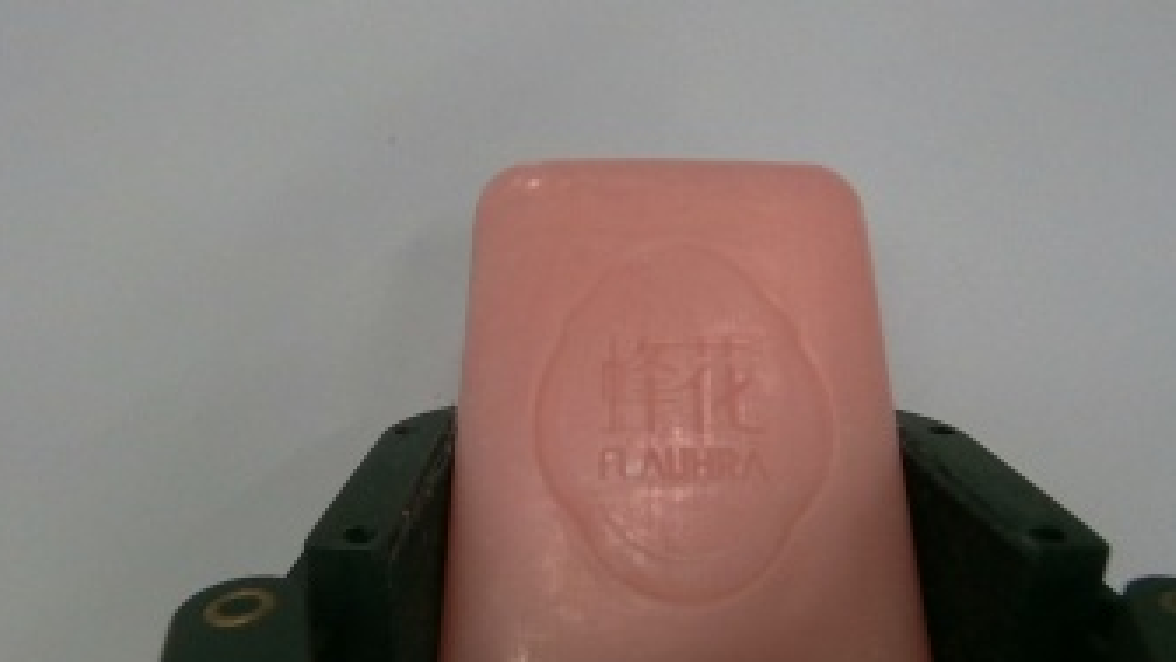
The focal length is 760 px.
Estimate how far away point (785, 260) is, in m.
0.082
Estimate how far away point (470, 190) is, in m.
0.136
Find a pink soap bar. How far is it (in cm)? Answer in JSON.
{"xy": [684, 639], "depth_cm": 7.2}
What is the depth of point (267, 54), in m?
0.147
